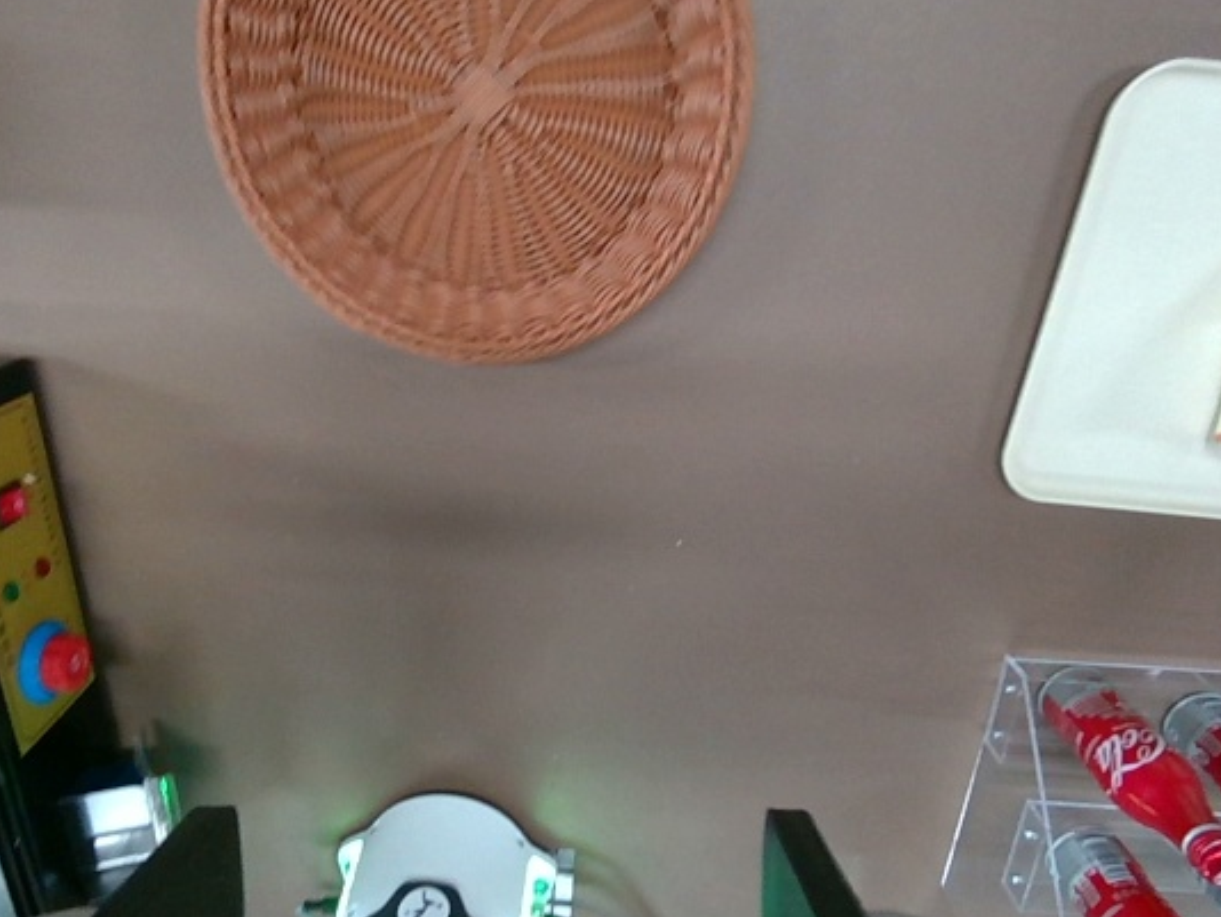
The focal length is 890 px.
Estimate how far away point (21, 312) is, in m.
0.588
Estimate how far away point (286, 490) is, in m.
0.634
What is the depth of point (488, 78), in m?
0.506
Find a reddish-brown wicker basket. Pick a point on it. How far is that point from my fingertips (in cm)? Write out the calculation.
Where the fingertips would meet: at (509, 822), depth ≈ 16.3 cm
Reddish-brown wicker basket: at (485, 161), depth ≈ 52.3 cm
Ahead = object depth − fingertip depth = 52.3 − 16.3 = 36.0 cm
Right of the fingertips ≈ -4.1 cm
Down from the fingertips ≈ -27.5 cm
Straight-line distance = √(ahead² + right² + down²) = √(36.0² + (-4.1)² + (-27.5)²) = 45.5 cm
